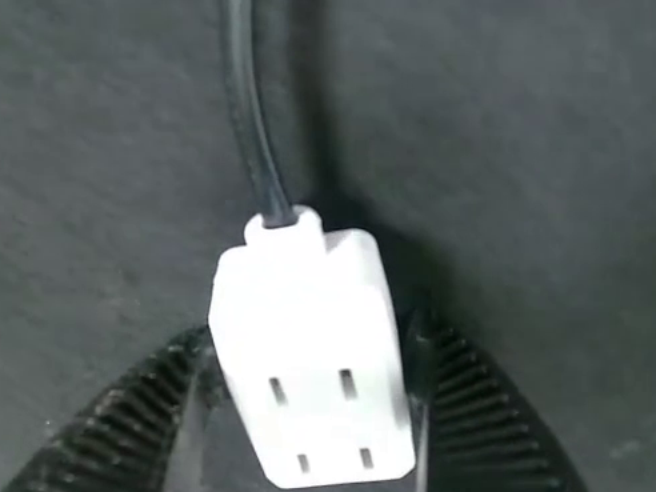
Operator: What distance separates the spot at (295, 183) from the camera (metres)?
Robot: 0.122 m
Operator: What's the camera's distance to the white outlet socket at (314, 356) (metres)?
Robot: 0.109 m
Operator: Need depth of the spot at (275, 252) from the camera. Report lengths in metres.
Robot: 0.110 m
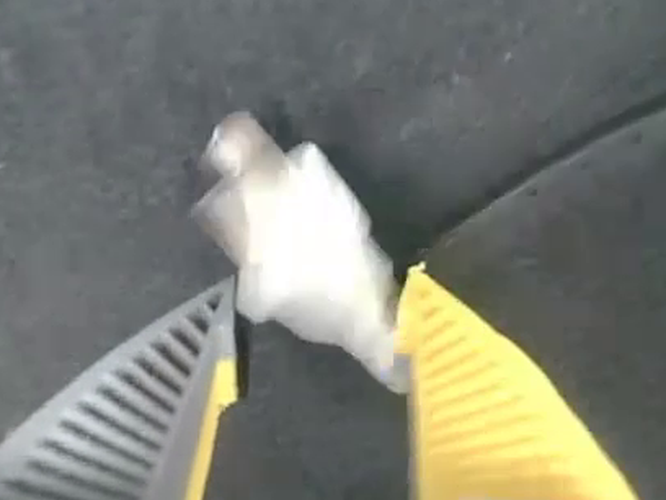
Operator: What distance separates the white two-prong plug at (299, 242) from the camera (metres)?
Robot: 0.114 m
Operator: What's the camera's distance to the spot at (637, 340) (metres)?
Robot: 0.134 m
Operator: Need depth of the spot at (111, 58) from the camera. Report lengths in metres.
Robot: 0.106 m
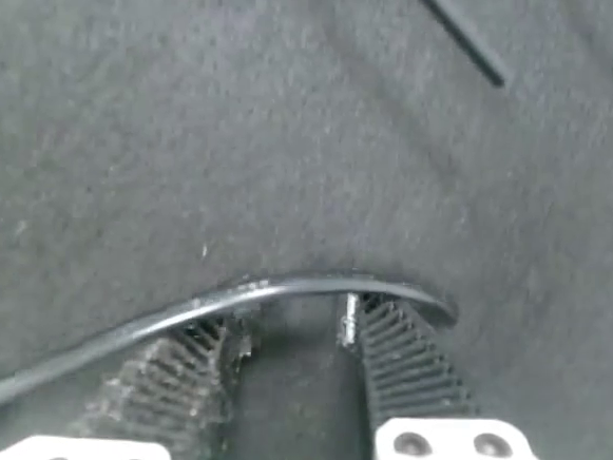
Operator: What distance separates the spot at (183, 313) from the camera (metres)?
Robot: 0.106 m
Operator: What's the camera's distance to the spot at (606, 343) (metres)?
Robot: 0.147 m
Operator: Need depth of the spot at (504, 379) from the camera. Report lengths in metres.
Robot: 0.140 m
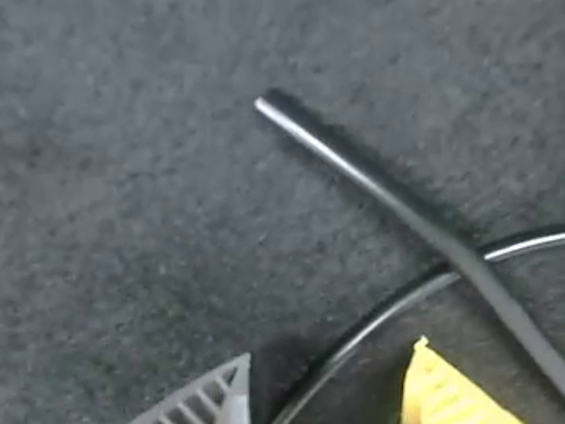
Operator: What distance separates the spot at (149, 68) from the camera (metres)?
Robot: 0.112 m
Operator: What's the camera's distance to the spot at (306, 93) (metres)?
Robot: 0.114 m
Operator: Need depth of the spot at (333, 98) from the camera. Report lengths in metres.
Robot: 0.114 m
